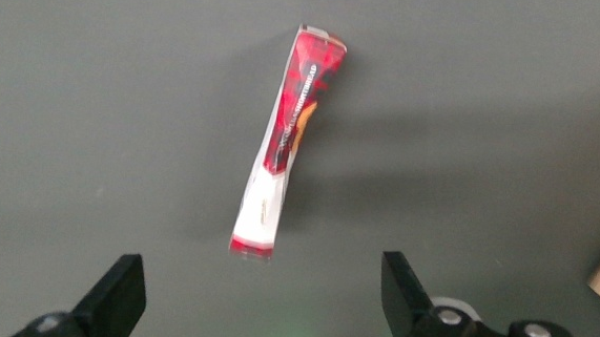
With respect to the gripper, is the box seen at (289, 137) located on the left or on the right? right
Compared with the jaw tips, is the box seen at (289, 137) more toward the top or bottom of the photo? top
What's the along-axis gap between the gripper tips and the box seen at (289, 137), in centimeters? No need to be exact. about 20 cm
